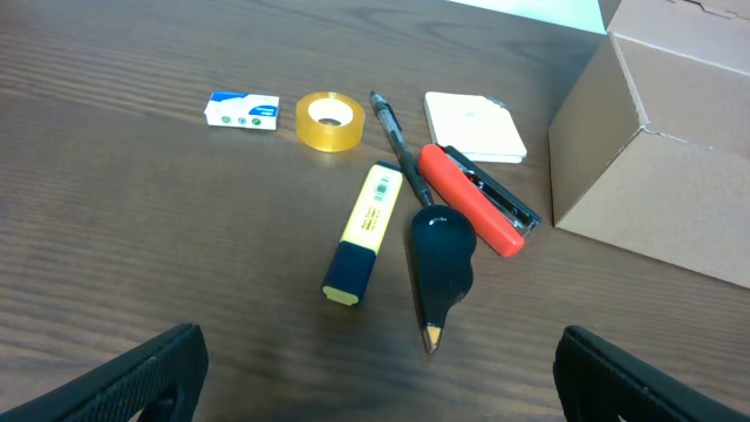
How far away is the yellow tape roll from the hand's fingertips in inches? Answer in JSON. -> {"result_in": 9.7}
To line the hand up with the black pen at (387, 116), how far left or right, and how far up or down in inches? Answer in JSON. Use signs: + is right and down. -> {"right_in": 0.3, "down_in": 0.0}
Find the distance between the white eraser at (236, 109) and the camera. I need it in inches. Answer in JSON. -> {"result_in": 11.5}
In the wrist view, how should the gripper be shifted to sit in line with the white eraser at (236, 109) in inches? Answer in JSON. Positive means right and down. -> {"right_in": -4.3, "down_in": -0.5}
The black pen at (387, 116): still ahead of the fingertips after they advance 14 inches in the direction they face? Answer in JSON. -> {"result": false}
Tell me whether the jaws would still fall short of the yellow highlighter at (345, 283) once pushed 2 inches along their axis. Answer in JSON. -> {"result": true}
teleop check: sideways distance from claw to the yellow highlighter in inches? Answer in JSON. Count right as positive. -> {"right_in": -0.7}
